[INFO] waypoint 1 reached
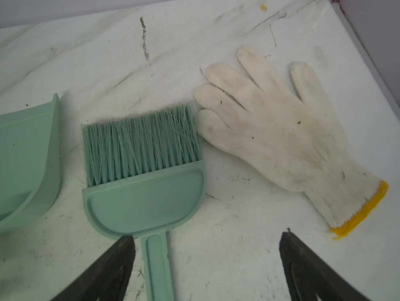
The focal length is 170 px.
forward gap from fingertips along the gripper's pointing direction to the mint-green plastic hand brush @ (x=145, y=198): 0.067 meters
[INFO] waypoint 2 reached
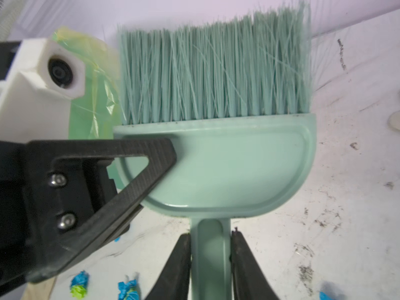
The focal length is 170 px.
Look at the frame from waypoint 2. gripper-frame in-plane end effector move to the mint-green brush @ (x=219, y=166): 0.007 meters to the right / 0.034 meters up
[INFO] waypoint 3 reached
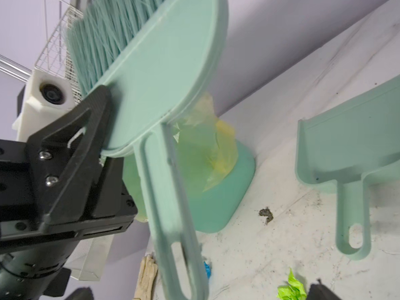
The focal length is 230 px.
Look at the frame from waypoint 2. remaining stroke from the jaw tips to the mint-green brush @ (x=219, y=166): 0.019 meters
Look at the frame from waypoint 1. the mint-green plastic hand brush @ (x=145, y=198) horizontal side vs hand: Left
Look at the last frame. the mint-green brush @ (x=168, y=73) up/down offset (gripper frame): 0.076 meters up
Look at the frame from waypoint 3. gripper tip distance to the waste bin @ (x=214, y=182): 0.271 meters
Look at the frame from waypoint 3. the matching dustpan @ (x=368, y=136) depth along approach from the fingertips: 0.196 meters
